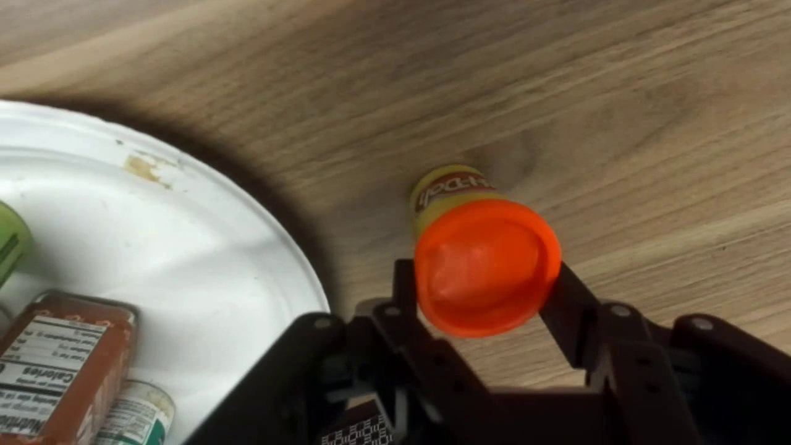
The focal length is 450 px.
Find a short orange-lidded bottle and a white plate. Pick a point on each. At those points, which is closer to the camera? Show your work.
Short orange-lidded bottle: at (487, 249), depth ≈ 15.3 cm
White plate: at (157, 238), depth ≈ 19.2 cm
Compare the depths: 15.3 < 19.2
Closer to the camera: short orange-lidded bottle
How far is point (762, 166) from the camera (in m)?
0.20
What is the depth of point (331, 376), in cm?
11.3
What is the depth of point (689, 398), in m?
0.12
